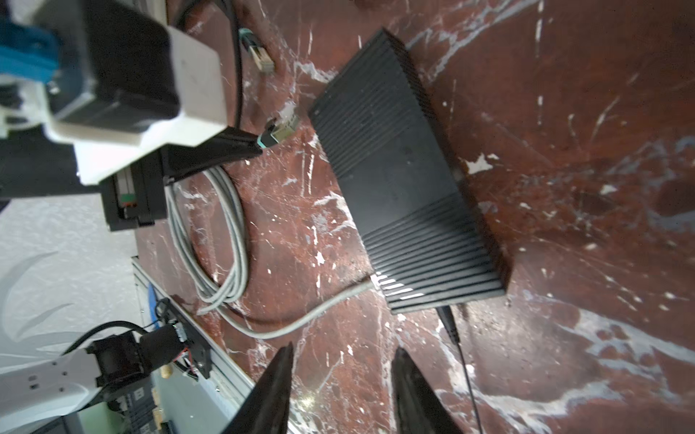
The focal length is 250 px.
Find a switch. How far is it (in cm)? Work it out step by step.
Location: (406, 188)
Endpoints: (344, 67), (455, 303)
Apparent size = √((455 − 344)² + (303 − 67)²) = 261 px
Real size ≈ 13.8 cm
Depth = focal length × real size ÷ apparent size = 250 × 13.8 ÷ 261 = 13.2 cm
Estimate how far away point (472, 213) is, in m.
0.121
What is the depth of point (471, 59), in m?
0.128
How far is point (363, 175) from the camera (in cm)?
15.0
